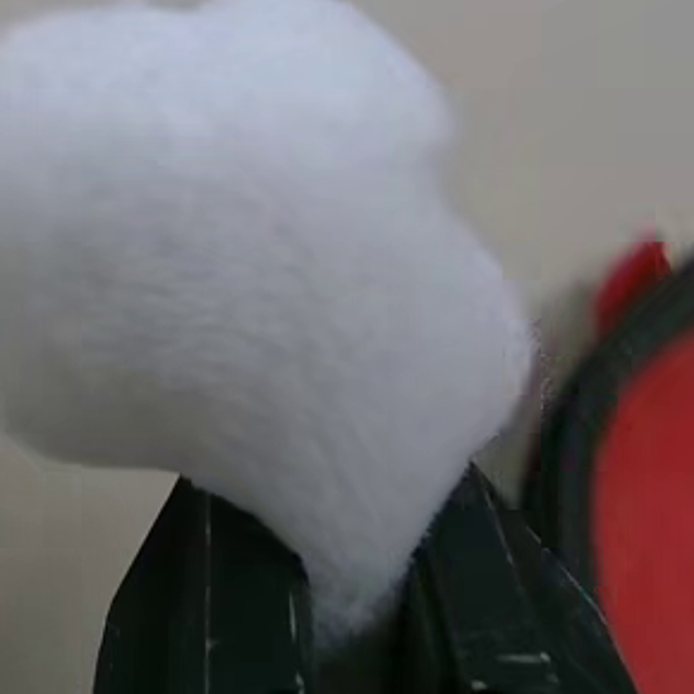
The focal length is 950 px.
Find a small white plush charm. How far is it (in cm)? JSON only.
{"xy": [221, 278], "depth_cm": 6.3}
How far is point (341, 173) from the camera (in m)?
0.07
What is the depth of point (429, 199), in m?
0.07
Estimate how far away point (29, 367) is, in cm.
6.8
